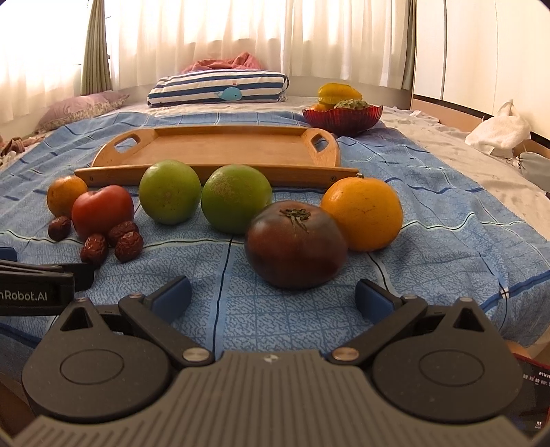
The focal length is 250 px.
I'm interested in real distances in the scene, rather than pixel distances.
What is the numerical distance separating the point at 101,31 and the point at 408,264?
7.004 ft

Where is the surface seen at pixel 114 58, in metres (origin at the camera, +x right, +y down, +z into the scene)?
(-1.175, -1.197, 1.363)

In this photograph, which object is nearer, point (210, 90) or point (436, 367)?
point (436, 367)

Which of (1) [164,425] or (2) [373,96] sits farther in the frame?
(2) [373,96]

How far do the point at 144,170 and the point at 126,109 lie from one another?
1.397 m

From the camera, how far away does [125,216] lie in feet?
0.647

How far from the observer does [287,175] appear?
0.293 m

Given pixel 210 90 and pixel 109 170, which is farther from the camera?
pixel 210 90

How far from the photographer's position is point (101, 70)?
1.302m

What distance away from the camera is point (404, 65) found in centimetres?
146.9

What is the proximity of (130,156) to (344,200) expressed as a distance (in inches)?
14.33

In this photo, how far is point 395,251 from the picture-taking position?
18.2 centimetres

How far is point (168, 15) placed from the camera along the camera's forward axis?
126.3 cm

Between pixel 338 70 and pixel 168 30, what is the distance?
4.080 ft

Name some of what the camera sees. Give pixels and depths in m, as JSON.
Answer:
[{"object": "tray", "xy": [220, 151], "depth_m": 0.390}, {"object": "blue blanket", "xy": [429, 248], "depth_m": 0.179}, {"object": "dark tomato", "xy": [295, 249], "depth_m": 0.141}, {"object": "orange", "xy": [362, 213], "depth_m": 0.169}]

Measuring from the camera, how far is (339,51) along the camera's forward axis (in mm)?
1464

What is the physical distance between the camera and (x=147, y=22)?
126.3 cm

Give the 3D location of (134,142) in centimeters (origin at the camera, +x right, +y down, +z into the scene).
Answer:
(-26.5, -14.8, 42.9)
